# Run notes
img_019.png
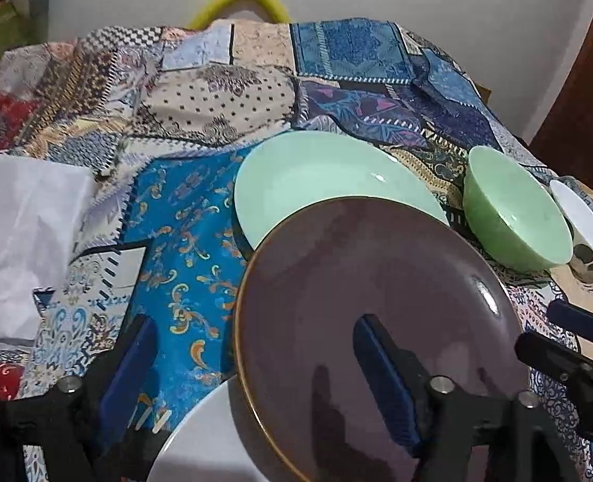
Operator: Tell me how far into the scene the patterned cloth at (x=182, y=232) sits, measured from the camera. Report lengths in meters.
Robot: 0.206 m or so.
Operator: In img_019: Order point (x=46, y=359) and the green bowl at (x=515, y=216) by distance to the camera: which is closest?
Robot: Point (x=46, y=359), by the look of it.
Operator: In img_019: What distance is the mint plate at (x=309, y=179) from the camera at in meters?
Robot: 0.269 m from the camera.
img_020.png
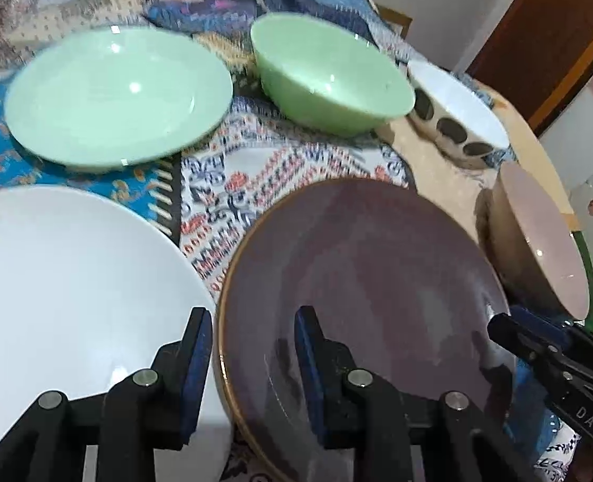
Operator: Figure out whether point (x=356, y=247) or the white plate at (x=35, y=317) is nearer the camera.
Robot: That would be the white plate at (x=35, y=317).
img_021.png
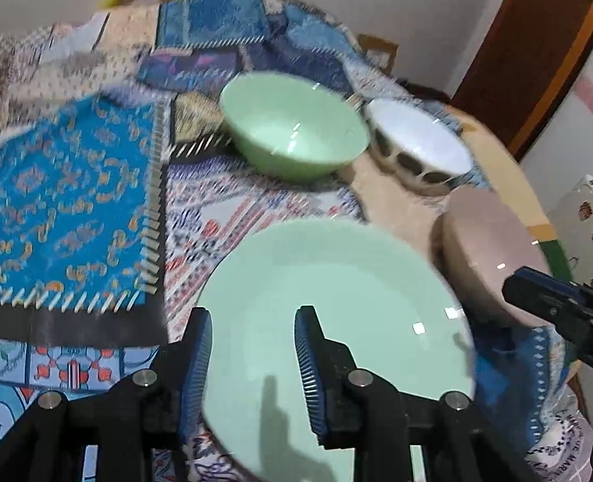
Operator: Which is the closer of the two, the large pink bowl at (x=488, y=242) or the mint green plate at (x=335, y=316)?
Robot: Closer: the mint green plate
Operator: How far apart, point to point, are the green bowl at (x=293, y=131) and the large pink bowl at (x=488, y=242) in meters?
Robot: My estimate is 0.249 m.
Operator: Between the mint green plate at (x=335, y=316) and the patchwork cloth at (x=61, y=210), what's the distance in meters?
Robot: Roughly 0.231 m in a straight line.
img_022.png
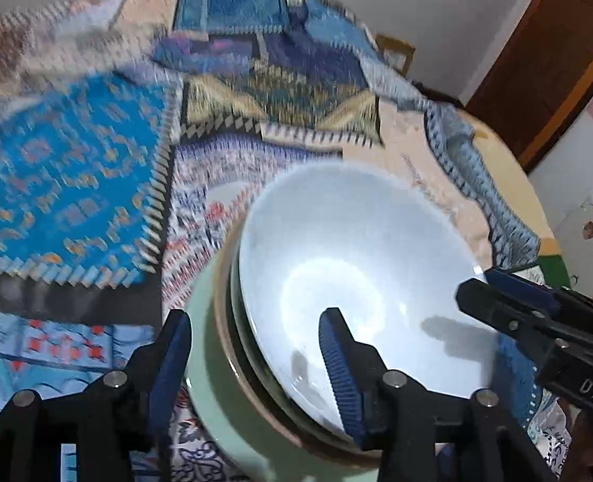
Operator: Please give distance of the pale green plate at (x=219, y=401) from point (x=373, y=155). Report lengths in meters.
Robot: 0.293 m or so.
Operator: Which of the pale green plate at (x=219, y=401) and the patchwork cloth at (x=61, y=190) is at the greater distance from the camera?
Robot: Looks like the patchwork cloth.
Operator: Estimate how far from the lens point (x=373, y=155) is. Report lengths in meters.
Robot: It's roughly 0.345 m from the lens.
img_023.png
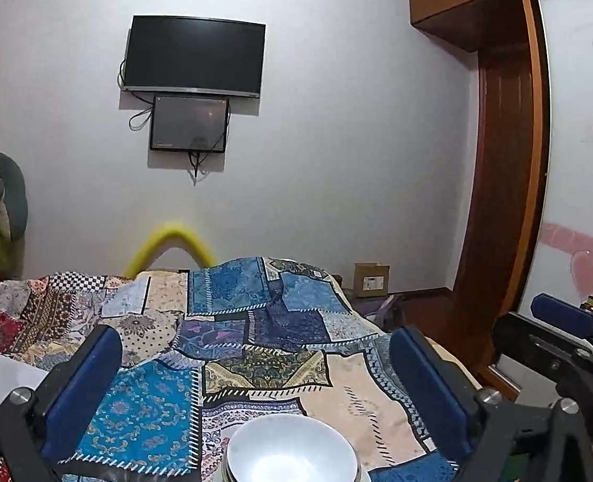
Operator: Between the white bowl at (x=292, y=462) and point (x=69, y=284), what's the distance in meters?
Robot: It's about 1.009 m.
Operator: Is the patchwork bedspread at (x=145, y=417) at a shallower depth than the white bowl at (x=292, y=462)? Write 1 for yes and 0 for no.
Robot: 0
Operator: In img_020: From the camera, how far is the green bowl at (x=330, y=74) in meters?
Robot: 0.282 m or so.
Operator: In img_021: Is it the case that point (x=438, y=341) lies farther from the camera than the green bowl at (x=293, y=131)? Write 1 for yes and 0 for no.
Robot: 0
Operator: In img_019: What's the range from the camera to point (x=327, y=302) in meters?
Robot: I'd estimate 0.171 m.
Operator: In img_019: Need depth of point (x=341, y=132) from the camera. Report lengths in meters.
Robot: I'd estimate 0.344 m.
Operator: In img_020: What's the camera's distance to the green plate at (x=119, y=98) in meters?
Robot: 0.205 m or so.
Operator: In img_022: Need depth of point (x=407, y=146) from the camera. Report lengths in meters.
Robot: Depth: 0.399 m.
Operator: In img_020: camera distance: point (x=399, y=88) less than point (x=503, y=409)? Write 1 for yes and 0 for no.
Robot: 0
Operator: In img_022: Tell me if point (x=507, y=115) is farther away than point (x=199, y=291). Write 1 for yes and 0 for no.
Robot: 1
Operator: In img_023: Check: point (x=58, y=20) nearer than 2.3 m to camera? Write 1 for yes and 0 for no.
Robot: 1
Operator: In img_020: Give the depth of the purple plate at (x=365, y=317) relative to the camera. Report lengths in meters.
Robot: Estimated at 0.159 m.
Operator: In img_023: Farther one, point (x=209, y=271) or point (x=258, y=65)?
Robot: Point (x=258, y=65) is further.
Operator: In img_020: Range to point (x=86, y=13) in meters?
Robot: The camera is 0.316 m from point (x=86, y=13).
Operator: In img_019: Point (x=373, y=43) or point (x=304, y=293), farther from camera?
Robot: It would be point (x=373, y=43).
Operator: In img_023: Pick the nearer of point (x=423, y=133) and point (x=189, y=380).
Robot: Point (x=189, y=380), I think.
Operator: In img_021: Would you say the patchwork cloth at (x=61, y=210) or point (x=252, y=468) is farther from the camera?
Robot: The patchwork cloth at (x=61, y=210) is the farther one.
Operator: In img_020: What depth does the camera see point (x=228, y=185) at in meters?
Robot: Estimated at 0.195 m.
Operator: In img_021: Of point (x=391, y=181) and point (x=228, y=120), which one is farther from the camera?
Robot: Probably point (x=391, y=181).
